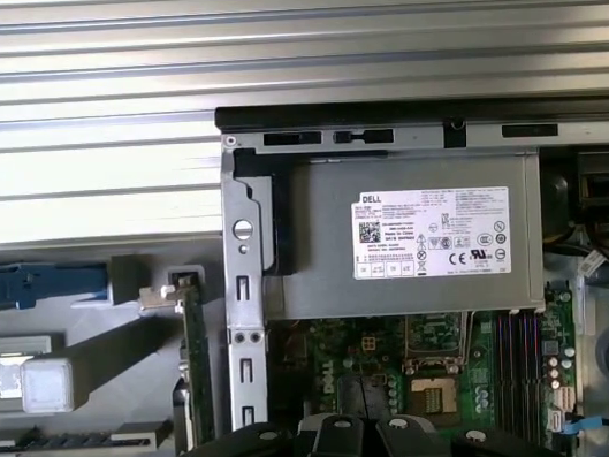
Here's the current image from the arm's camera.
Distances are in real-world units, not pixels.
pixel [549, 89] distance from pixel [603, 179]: 17.8 centimetres
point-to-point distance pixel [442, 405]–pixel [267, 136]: 26.6 centimetres
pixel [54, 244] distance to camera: 38.9 centimetres
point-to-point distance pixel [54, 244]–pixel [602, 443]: 49.4 centimetres
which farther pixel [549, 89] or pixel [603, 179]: pixel [549, 89]
